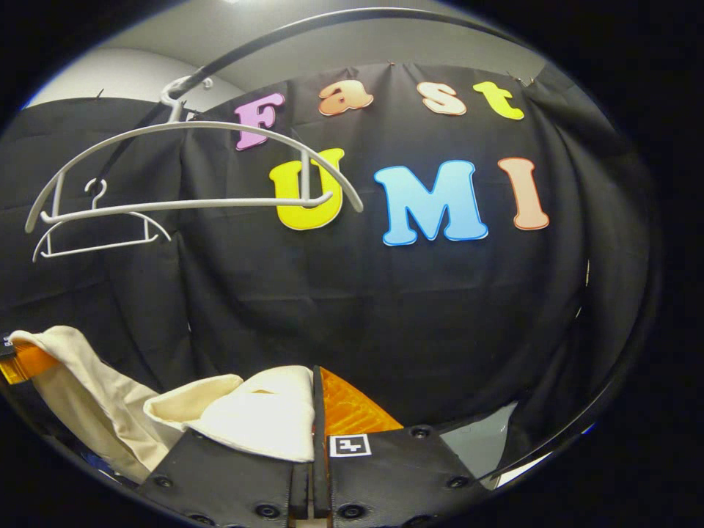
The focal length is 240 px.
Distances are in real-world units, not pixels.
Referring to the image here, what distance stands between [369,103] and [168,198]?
1.008 metres

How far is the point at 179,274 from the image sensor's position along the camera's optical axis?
2.738ft

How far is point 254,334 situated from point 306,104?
1096 mm

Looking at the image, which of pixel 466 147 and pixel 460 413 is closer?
pixel 466 147

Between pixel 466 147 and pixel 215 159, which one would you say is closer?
pixel 466 147

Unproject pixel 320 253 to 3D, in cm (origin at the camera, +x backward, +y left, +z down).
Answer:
(-75.3, 10.0, -3.9)

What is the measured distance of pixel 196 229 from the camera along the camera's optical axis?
32.56 inches

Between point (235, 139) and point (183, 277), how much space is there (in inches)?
29.52

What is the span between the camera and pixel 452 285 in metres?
0.684

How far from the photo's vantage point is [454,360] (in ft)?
2.336

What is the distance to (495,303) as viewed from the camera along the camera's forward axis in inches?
26.19

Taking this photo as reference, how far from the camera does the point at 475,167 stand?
0.643 metres

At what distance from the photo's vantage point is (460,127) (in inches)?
25.16

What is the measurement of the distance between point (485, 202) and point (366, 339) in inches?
25.28

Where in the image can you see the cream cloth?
[258,411]

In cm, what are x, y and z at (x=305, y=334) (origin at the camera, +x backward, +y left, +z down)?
(-77.5, 15.7, 27.9)

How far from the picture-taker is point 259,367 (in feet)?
2.651
